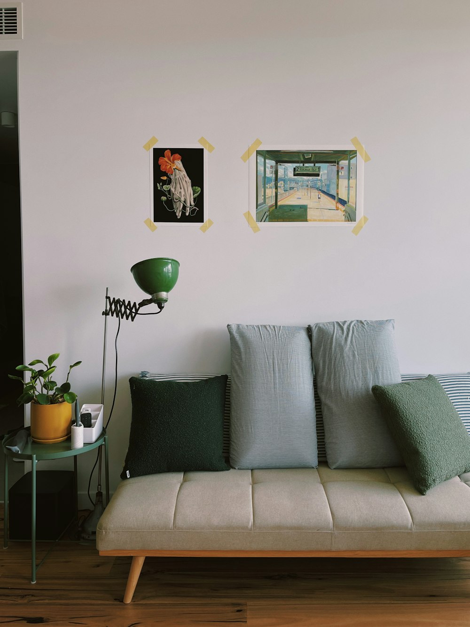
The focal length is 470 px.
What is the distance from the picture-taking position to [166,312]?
258cm

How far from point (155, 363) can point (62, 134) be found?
1.33m

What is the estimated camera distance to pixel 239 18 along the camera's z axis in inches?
97.1

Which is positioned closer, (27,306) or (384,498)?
(384,498)

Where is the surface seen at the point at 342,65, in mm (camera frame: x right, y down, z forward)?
(575, -1322, 2494)

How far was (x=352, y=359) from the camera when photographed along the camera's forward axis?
7.57 feet

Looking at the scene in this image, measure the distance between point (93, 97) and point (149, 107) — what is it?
305 millimetres

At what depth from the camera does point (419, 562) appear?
212cm

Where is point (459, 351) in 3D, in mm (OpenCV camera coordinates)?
(1259, 211, 2627)

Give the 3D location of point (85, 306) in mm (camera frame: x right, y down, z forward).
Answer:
(-820, -39, 2572)

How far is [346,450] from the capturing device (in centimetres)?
220

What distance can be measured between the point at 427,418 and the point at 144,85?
217cm

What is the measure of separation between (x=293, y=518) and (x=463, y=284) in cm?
162

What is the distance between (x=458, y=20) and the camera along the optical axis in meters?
2.49

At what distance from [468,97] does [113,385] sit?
2.49m

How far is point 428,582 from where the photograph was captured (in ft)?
6.50

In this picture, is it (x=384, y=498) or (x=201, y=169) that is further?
(x=201, y=169)

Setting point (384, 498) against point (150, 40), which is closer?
point (384, 498)

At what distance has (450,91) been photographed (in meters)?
2.52

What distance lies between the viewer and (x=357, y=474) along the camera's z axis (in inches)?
84.0

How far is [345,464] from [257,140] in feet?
5.61
